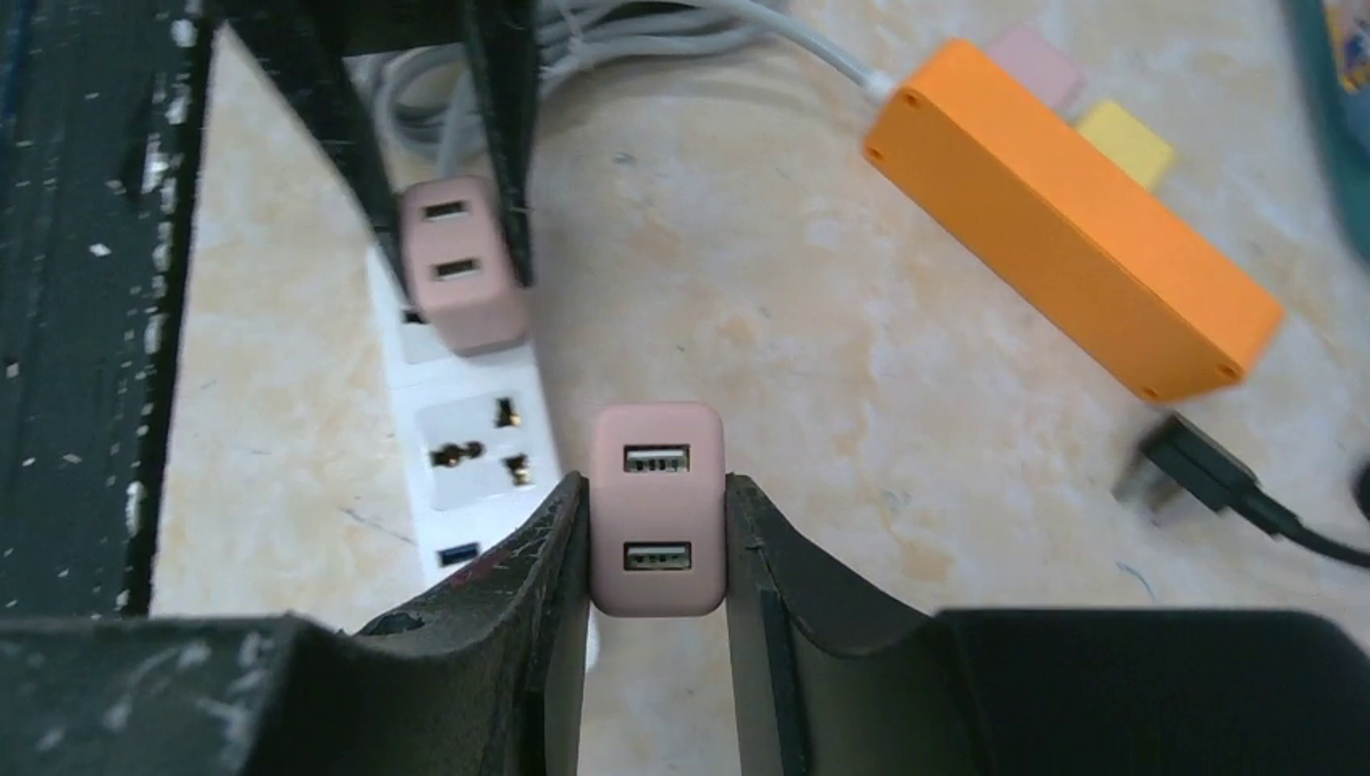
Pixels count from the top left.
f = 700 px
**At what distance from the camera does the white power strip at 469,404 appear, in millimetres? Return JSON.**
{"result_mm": 226}

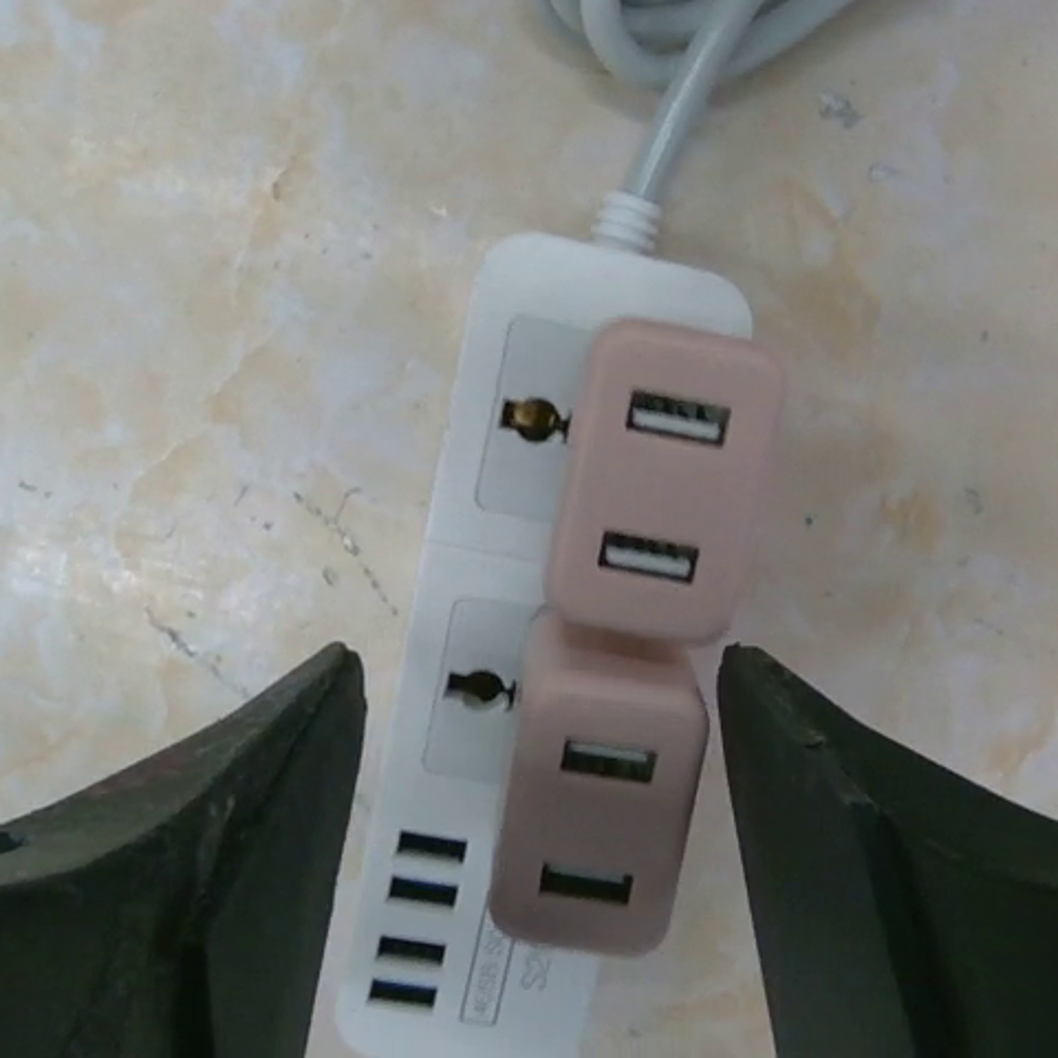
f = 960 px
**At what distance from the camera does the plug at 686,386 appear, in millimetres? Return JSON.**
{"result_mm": 117}

